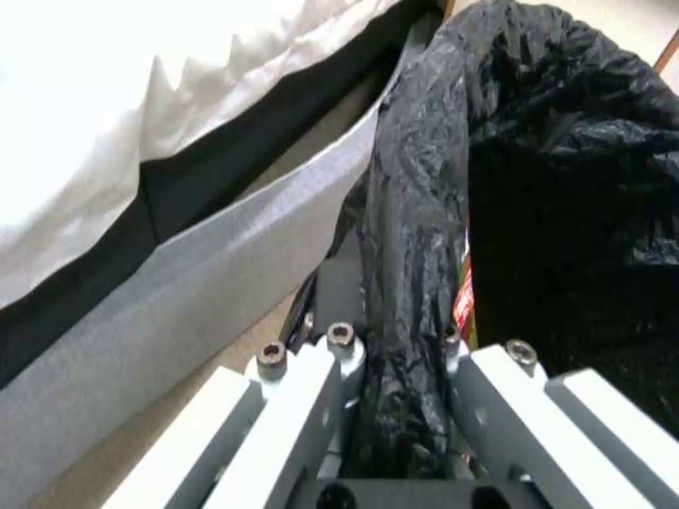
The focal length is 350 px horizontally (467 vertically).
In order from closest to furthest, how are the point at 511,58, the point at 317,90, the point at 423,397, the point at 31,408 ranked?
the point at 423,397 → the point at 511,58 → the point at 31,408 → the point at 317,90

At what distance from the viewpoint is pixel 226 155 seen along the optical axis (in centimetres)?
43.5

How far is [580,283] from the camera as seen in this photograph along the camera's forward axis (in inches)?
8.22

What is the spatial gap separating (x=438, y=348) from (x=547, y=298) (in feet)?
0.549

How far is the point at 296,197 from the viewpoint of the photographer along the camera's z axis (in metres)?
0.514

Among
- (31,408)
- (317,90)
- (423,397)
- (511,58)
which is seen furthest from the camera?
(317,90)

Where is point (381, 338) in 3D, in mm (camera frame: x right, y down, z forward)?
(11, 18, 93)

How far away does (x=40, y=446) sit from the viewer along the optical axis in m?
0.367

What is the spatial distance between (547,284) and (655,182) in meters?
0.068

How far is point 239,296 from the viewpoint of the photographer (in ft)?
1.687

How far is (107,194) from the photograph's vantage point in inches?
9.51

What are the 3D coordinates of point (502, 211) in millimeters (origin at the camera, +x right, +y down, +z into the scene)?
(94, -18, 199)

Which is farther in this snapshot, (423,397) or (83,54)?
(83,54)

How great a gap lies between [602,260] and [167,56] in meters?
0.289

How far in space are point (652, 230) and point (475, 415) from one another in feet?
0.551

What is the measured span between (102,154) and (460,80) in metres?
0.213

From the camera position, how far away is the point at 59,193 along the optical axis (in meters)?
0.202

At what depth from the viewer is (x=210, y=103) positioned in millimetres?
306

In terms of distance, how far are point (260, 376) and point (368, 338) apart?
0.031m

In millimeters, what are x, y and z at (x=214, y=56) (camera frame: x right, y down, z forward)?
(-97, -115, 270)

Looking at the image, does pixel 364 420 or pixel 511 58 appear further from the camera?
pixel 511 58

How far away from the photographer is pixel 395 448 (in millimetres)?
85
